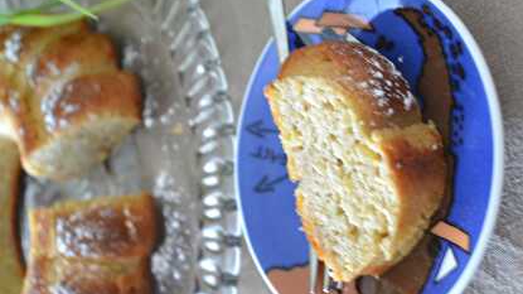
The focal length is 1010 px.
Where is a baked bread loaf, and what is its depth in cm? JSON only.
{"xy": [356, 155], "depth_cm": 43.9}
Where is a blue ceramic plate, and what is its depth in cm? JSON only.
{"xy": [441, 104], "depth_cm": 43.5}
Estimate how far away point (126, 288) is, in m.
0.581
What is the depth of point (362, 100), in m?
0.436
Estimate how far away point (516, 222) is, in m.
0.431
